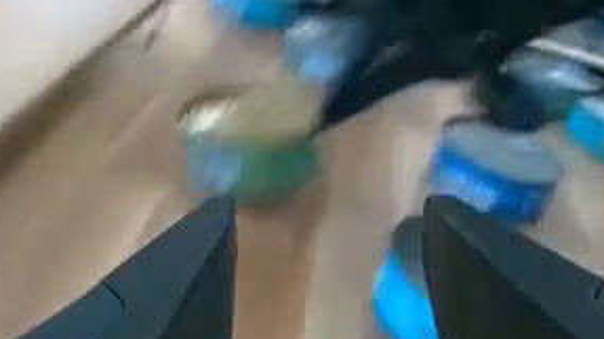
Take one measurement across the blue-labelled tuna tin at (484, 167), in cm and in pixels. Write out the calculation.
True size: about 7.7 cm
Edge pixels: (437, 154), (554, 187)
Apparent size = sqrt((554 - 437)^2 + (187 - 154)^2) = 122 px
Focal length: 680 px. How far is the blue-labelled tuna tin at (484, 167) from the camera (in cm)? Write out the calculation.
Distance = focal length * true size / apparent size = 680 * 7.7 / 122 = 42.9 cm
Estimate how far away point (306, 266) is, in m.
0.349
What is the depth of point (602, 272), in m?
0.414
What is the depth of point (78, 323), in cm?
6.5
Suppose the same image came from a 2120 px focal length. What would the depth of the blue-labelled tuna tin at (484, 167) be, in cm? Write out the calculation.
Distance = focal length * true size / apparent size = 2120 * 7.7 / 122 = 133.8 cm
